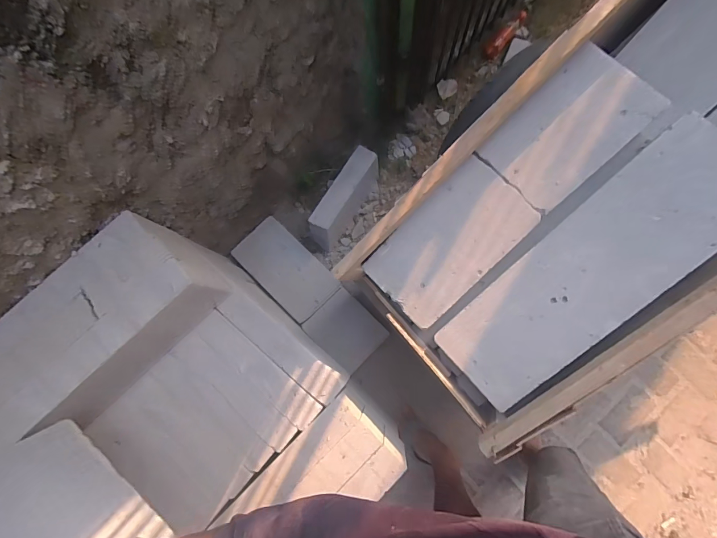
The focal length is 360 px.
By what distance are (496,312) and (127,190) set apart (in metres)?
0.770

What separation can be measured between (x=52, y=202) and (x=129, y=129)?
0.587 ft

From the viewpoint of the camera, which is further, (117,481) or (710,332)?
(710,332)

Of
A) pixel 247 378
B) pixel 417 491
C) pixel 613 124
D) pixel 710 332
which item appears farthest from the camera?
pixel 710 332

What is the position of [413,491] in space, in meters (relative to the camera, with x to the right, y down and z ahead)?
(0.163, 0.662, 1.068)

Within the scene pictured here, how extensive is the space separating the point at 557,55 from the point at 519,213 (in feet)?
0.859

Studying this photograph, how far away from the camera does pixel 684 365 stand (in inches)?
45.77

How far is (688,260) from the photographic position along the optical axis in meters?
0.592

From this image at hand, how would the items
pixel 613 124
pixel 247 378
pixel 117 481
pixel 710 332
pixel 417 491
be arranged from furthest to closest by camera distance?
pixel 710 332 > pixel 417 491 > pixel 247 378 > pixel 613 124 > pixel 117 481

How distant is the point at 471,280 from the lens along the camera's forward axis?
72.0cm

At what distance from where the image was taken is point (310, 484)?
81.1 cm

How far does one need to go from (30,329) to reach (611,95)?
1.192 m

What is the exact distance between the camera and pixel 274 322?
2.869 ft

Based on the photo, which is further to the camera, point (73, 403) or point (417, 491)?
point (417, 491)

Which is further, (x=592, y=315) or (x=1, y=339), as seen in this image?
(x=1, y=339)

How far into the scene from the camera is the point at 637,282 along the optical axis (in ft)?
2.040

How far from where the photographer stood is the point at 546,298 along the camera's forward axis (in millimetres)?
673

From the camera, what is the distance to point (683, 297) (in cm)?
56.3

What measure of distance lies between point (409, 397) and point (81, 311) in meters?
0.940

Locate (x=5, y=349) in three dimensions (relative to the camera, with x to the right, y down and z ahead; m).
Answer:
(-0.722, 0.165, 0.735)

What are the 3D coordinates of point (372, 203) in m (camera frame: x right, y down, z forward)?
(0.053, -0.243, 1.328)

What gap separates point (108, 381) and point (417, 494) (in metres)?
0.879

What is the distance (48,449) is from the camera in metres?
0.631
